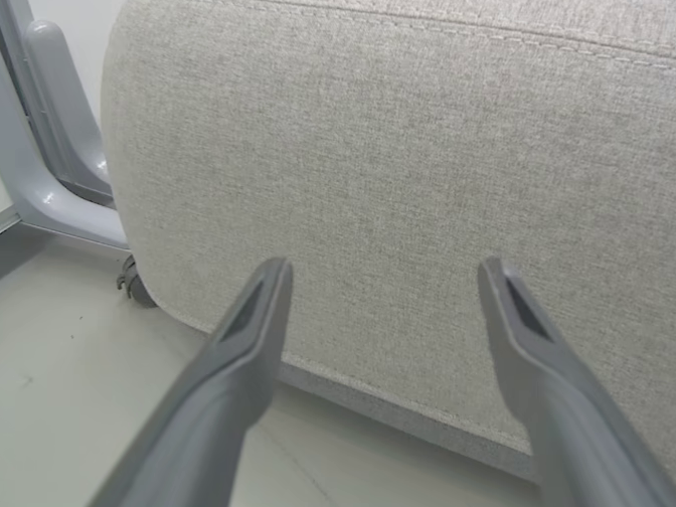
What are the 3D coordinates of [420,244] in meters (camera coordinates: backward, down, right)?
(-0.224, -0.004, 0.039)

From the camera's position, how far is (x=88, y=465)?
1.362 feet

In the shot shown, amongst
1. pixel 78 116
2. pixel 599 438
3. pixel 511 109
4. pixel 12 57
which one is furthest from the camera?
pixel 78 116

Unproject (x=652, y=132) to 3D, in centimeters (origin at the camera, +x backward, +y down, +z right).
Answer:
(-16.3, -4.4, 11.4)

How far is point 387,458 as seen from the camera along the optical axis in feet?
1.320

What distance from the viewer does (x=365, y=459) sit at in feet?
1.322

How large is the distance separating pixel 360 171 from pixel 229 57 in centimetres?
8.4

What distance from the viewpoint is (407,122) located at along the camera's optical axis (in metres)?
0.202

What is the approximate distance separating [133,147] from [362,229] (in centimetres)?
15.0

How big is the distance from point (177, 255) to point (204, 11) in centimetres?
14.6

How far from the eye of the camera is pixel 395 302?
25.2 cm

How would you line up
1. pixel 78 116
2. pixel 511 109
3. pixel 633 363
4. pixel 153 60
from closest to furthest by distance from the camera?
pixel 511 109
pixel 633 363
pixel 153 60
pixel 78 116

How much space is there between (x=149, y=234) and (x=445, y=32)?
22.6cm

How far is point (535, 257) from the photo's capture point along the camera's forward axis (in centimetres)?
19.9

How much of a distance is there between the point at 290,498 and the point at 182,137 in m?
0.278

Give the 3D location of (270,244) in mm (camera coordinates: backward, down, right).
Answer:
(-274, -5, -36)

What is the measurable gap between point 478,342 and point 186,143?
0.182 meters

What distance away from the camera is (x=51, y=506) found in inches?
15.40

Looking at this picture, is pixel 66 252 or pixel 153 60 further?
pixel 66 252

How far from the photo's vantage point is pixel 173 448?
0.068 m

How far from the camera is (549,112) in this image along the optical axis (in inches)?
6.97

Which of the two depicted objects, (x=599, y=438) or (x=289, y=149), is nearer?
(x=599, y=438)

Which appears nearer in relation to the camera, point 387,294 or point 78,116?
point 387,294
